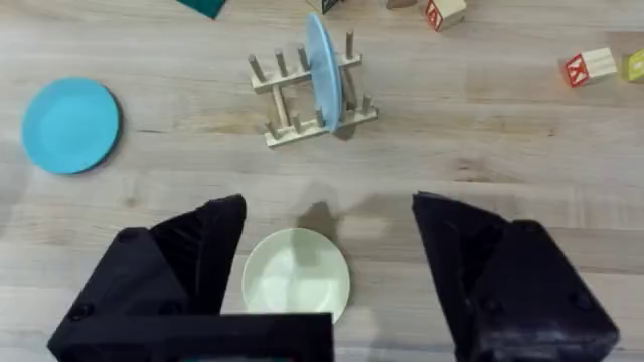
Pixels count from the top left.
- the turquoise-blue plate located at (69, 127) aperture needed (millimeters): 119
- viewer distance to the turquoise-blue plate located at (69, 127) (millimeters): 429
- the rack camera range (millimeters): 426
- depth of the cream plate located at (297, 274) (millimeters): 393
